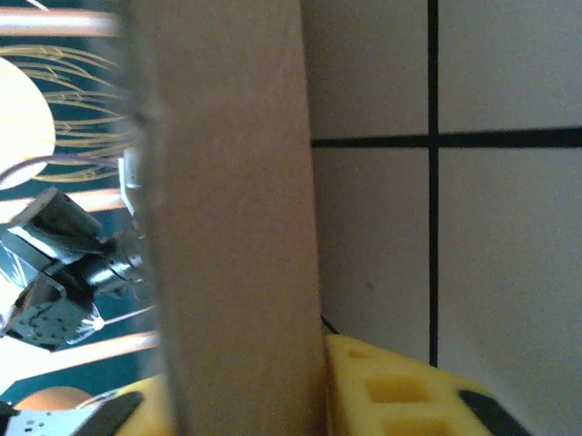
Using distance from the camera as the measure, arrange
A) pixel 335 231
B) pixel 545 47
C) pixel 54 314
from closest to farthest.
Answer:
pixel 545 47 → pixel 335 231 → pixel 54 314

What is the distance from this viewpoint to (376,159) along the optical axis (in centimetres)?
12.9

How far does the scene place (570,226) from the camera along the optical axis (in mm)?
70

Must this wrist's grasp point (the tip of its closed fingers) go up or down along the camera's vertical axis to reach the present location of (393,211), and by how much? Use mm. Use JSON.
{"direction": "up", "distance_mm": 38}

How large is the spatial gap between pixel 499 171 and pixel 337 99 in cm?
8.4

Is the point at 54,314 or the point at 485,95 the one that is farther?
the point at 54,314

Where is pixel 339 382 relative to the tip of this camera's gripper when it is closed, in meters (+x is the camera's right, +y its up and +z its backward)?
(0.007, 0.004, 0.025)

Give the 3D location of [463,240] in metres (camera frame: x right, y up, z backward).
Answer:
(0.047, -0.005, -0.096)

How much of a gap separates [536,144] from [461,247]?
1.32 inches

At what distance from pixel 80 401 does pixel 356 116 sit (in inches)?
35.10

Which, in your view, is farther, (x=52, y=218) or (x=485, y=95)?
(x=52, y=218)

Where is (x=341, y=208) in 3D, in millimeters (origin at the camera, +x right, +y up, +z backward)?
(23, 6, -163)

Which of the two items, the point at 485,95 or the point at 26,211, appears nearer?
the point at 485,95

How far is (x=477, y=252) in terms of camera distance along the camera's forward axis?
9.2 cm

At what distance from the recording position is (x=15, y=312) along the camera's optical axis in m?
0.380

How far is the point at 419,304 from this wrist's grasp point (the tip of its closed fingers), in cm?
4.9

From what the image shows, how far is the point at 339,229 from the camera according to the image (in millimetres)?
169

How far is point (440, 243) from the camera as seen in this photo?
105mm

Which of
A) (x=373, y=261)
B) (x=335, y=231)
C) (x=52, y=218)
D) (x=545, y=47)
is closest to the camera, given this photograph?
(x=545, y=47)

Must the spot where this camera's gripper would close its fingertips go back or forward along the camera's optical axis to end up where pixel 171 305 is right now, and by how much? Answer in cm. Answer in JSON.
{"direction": "back", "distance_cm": 4.6}

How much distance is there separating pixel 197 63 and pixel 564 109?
67 mm

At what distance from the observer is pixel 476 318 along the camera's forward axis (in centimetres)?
9.7

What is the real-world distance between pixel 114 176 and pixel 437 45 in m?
0.796

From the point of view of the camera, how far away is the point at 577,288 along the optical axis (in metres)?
0.070

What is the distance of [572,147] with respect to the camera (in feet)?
0.220

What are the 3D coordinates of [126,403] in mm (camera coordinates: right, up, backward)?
(-28, -31, -60)

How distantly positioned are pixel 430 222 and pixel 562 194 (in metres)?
0.040
